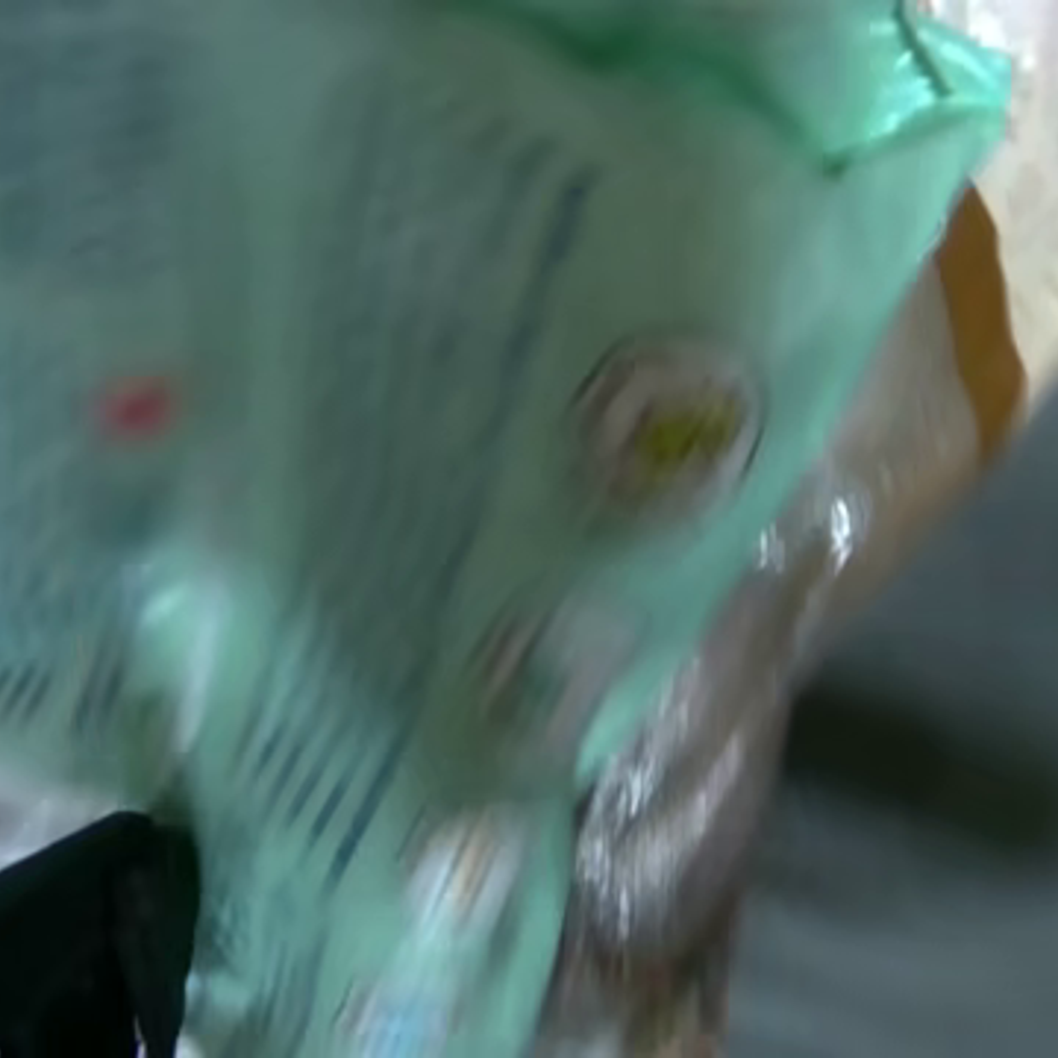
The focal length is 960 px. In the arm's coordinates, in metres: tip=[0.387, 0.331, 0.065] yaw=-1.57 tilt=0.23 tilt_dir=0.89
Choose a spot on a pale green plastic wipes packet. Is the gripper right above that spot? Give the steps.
Pale green plastic wipes packet: pixel (421, 280)
Spot straight below the gripper: (633, 855)
Gap right in the image ~ -0.012 m
Gap up in the image ~ 0.057 m
Image right, in the arm's axes = (cos(yaw), sin(yaw)) = (cos(-1.57), sin(-1.57)) = (0.001, -1.000)
Image up, in the arm's axes = (-sin(yaw), cos(yaw)) = (1.000, 0.001)
Move = gap right * image right + gap up * image up = -0.012 * (0.001, -1.000) + 0.057 * (1.000, 0.001) = (0.057, 0.012) m
Goal = tip + move = (0.387, 0.331) + (0.057, 0.012) = (0.444, 0.343) m
Distance to move = sqrt(0.057**2 + 0.012**2) = 0.058 m
Lined up (within 0.02 m)? 0.058 >= 0.02, so no
